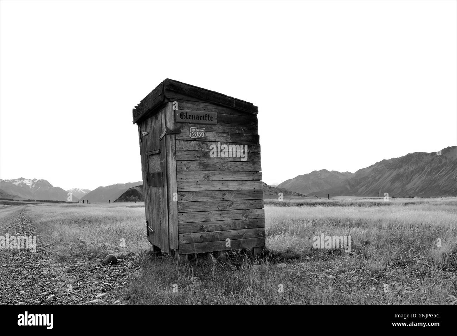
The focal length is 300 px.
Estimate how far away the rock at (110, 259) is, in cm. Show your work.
Opposite edges: (102, 260), (117, 260)
Real span: about 33.9 cm
Span in pixels = 117 - 102 = 15 px
Depth = focal length * real span / span in pixels = 300 * 33.9 / 15 = 678.0 cm
